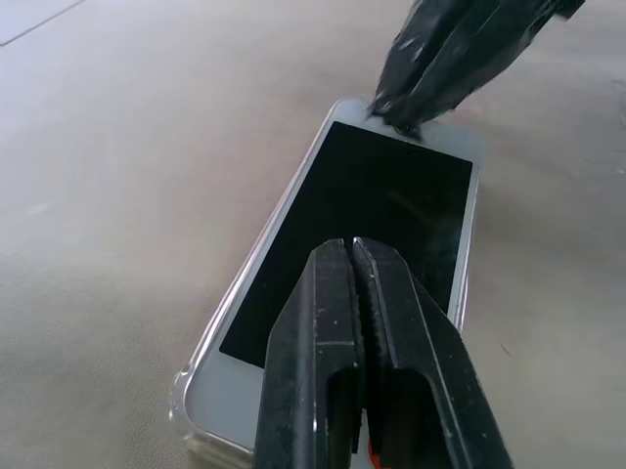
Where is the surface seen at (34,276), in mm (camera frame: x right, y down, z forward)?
(-77, 11, 106)

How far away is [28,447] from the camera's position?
80mm

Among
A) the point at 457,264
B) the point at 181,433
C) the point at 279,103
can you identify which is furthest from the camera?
the point at 279,103

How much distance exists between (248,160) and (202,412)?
0.087 metres

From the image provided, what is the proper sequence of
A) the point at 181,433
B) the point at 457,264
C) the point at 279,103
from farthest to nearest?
the point at 279,103, the point at 457,264, the point at 181,433

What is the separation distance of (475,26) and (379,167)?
0.167 feet

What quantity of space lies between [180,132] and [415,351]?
0.407 feet

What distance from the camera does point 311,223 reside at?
123mm

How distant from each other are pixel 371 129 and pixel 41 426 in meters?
0.127

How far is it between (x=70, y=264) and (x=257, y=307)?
0.058m

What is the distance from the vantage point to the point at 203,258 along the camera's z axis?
0.114 metres

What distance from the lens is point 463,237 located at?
0.386 ft

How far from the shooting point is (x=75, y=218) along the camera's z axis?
0.119 metres

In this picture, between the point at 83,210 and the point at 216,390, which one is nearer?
the point at 216,390

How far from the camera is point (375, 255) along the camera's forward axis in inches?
3.10

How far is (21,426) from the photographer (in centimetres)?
8.3

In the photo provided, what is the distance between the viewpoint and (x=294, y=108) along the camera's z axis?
0.160m

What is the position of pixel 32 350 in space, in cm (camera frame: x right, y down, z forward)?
(-6.9, 2.8, 9.4)

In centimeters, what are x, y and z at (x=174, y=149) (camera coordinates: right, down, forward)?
(-5.0, -3.1, 14.1)

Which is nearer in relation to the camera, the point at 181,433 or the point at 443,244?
the point at 181,433

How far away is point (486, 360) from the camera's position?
9.9 centimetres

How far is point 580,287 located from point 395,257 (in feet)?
0.247

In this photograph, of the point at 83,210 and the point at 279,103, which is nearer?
the point at 83,210
